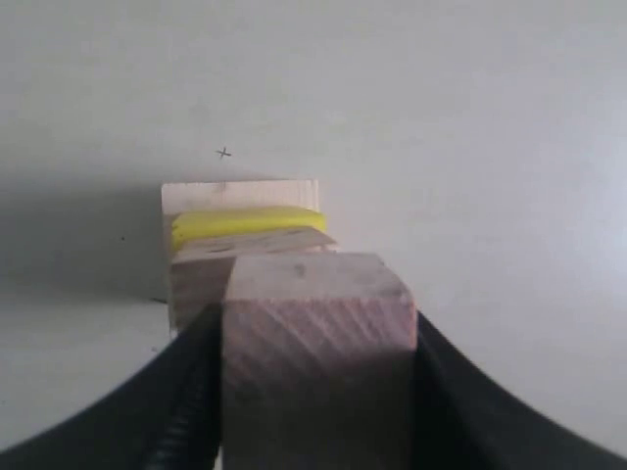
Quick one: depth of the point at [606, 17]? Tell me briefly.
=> 37 centimetres, roughly.
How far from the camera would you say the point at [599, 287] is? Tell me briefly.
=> Somewhere near 38 centimetres.
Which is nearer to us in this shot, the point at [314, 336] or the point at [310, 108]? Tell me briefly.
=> The point at [314, 336], by the look of it.
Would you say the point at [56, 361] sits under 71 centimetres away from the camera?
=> yes
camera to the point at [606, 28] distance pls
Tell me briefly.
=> 37 centimetres.
